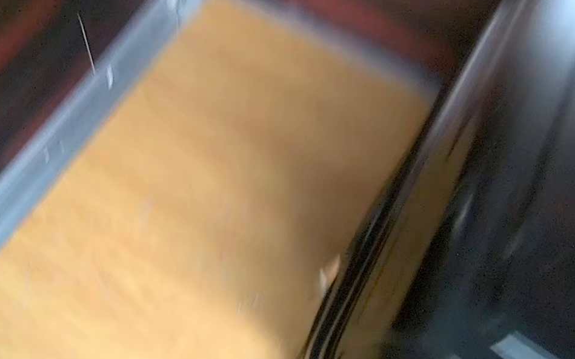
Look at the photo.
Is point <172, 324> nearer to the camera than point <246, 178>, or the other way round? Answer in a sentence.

Of point <246, 178> and point <172, 324>, the camera is closer to point <172, 324>.

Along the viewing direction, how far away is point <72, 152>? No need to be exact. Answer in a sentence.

Point <72, 152> has a depth from the camera of 0.41 m.

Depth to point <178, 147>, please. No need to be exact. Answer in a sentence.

In camera coordinates, point <178, 147> has a depth of 0.44 m.

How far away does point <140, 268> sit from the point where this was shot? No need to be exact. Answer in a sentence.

The range from the camera to point <140, 268> is 0.37 m.

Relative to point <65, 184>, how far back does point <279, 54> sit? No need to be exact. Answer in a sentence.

Taking point <65, 184> as the reference, point <279, 54> is farther away by 0.14 m.

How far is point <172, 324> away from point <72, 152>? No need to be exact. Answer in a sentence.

Point <172, 324> and point <72, 152> are 0.21 m apart.

